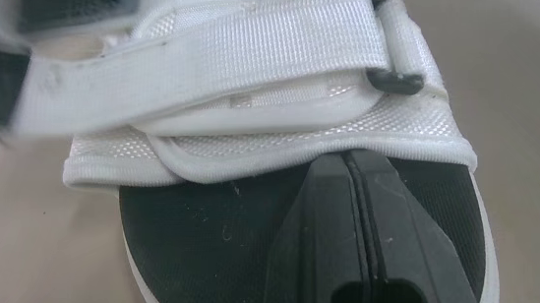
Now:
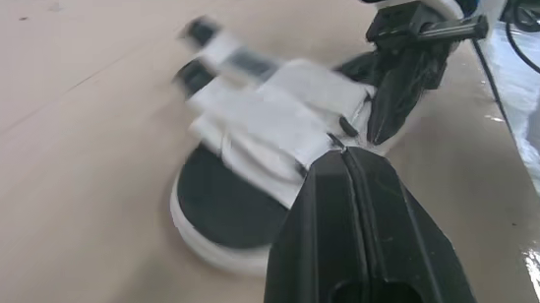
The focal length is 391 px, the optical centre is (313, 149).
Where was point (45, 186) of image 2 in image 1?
out of view
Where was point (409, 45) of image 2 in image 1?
out of view
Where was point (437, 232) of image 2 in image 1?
on the gripper
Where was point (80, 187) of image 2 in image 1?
out of view
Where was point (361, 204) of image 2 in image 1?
on the gripper
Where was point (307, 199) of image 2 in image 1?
on the gripper
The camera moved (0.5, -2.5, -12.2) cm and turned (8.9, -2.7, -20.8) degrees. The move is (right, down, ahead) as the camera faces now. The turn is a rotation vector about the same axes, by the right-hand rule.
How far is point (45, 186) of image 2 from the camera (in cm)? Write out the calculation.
In image 1: out of view, so can't triangulate
Estimated depth ≈ 21.9 cm
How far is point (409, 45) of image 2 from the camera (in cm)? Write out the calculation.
In image 1: out of view, so can't triangulate
Estimated depth ≈ 25.3 cm
